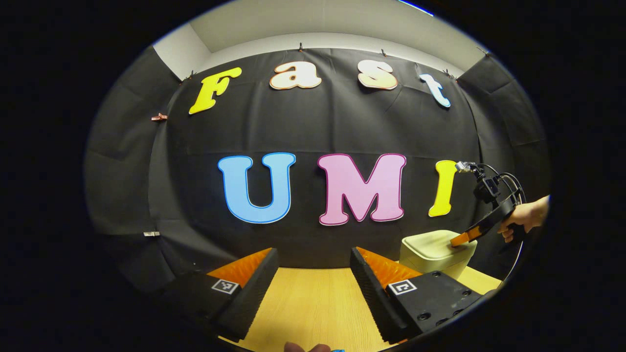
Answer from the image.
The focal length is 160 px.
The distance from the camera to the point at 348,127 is five hundred fifty-six millimetres.
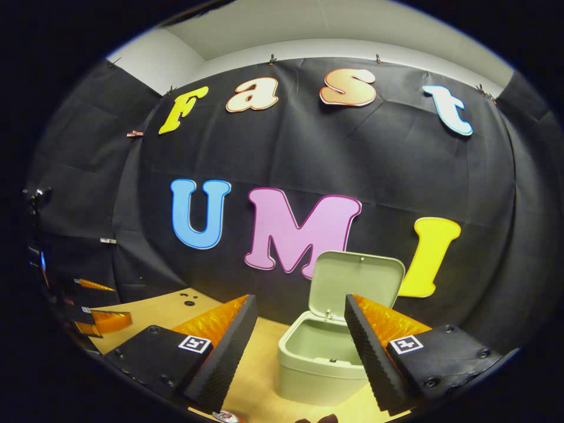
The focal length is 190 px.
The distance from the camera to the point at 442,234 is one hundred forty-nine millimetres.
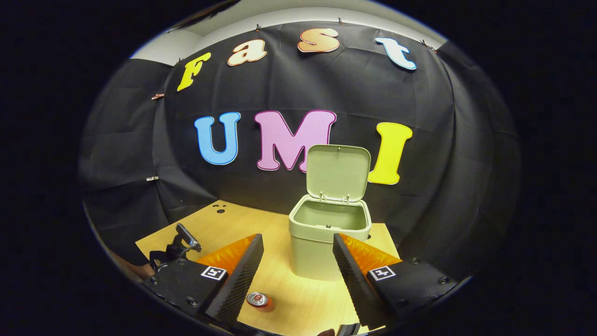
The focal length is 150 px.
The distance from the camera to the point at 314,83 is one hundred ninety-four millimetres.
